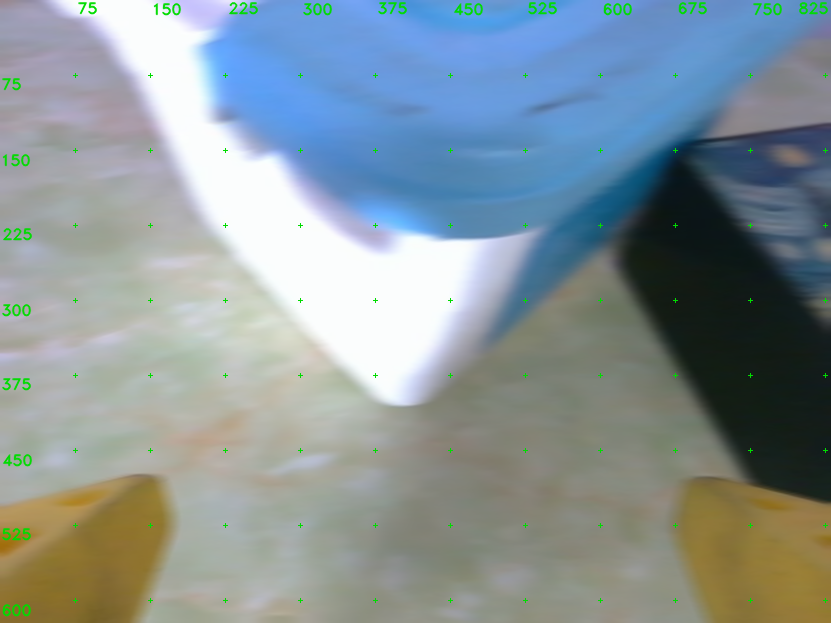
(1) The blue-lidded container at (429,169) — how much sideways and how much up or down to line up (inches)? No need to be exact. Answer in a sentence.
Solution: Slide 0 inches to the right and 2 inches up.
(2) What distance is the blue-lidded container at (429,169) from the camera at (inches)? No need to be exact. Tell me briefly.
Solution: 3 inches.
